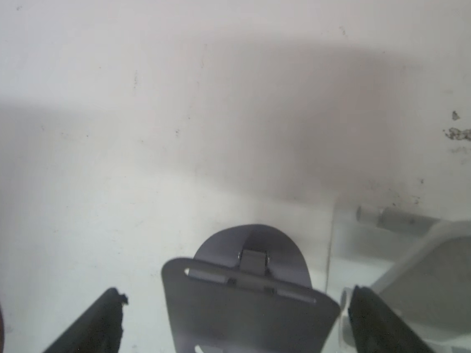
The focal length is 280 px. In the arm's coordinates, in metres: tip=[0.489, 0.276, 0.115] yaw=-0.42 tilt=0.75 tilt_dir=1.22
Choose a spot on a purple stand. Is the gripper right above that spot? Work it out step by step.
Purple stand: pixel (247, 324)
Going straight down, the gripper lands at: (239, 302)
Gap right in the image ≈ 0.003 m
Gap up in the image ≈ -0.009 m
Image right, in the arm's axes = (cos(yaw), sin(yaw)) = (cos(-0.42), sin(-0.42)) = (0.913, -0.408)
Image up, in the arm's axes = (-sin(yaw), cos(yaw)) = (0.408, 0.913)
Move = gap right × image right + gap up × image up = 0.003 × (0.913, -0.408) + (-0.009) × (0.408, 0.913) = (-0.001, -0.009) m
Target = tip + move = (0.489, 0.276) + (-0.001, -0.009) = (0.488, 0.267) m
Length of the move = √((-0.001)² + (-0.009)²) = 0.009 m
Lined up (within 0.02 m)? 0.009 < 0.02, so yes
